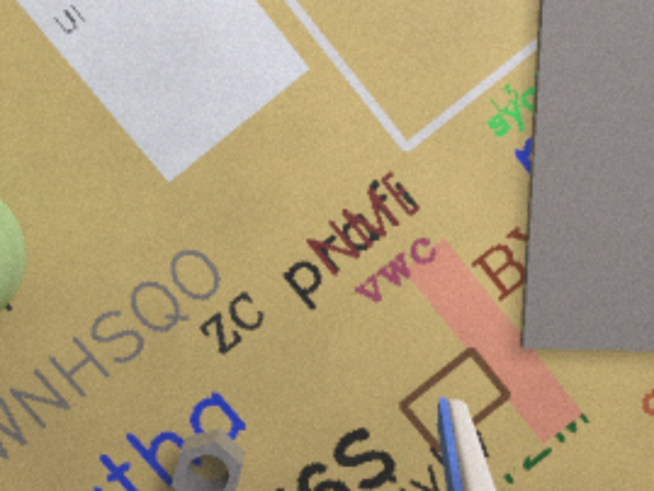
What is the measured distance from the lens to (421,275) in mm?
150

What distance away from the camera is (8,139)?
0.142m

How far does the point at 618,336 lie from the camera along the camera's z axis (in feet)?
0.496

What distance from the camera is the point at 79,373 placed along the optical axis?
15.1cm

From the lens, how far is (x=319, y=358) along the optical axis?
0.500 feet

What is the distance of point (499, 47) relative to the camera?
0.465 ft

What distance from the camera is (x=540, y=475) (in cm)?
15.9

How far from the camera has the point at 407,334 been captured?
0.152 m

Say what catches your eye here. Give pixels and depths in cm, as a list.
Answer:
- nut (205,487): 15.3 cm
